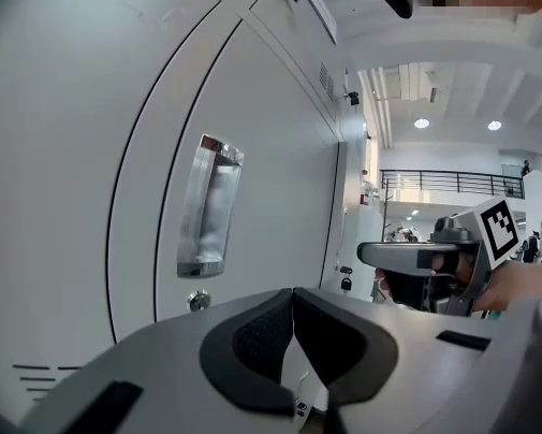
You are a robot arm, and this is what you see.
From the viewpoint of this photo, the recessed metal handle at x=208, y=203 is 0.12 m away.
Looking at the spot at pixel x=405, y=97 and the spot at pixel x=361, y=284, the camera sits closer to the spot at pixel x=361, y=284.
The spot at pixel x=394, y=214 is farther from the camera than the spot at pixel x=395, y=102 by 1.58 m.
